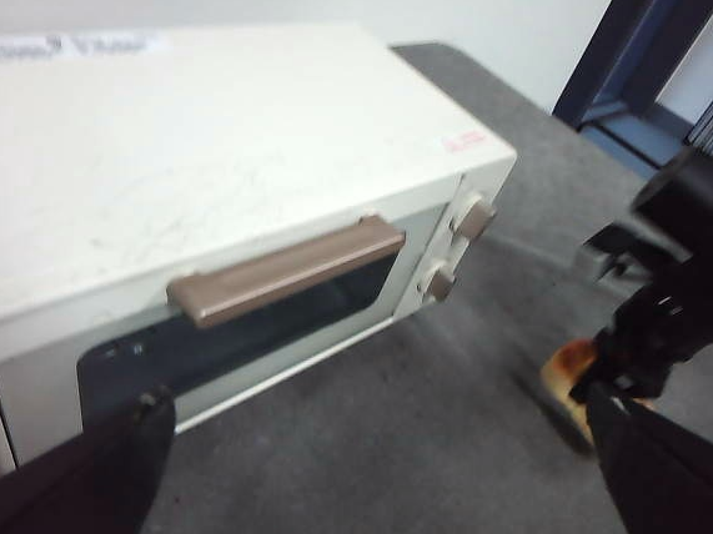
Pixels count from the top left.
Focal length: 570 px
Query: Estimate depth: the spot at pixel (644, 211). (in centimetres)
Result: ~38.2 centimetres.
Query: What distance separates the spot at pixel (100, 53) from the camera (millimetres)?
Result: ~364 millimetres.
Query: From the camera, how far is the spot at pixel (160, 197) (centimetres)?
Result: ~28.6 centimetres.
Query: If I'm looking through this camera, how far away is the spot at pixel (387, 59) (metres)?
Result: ~0.477 metres.
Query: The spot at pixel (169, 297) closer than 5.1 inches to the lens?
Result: No.
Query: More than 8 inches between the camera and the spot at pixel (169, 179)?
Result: Yes.
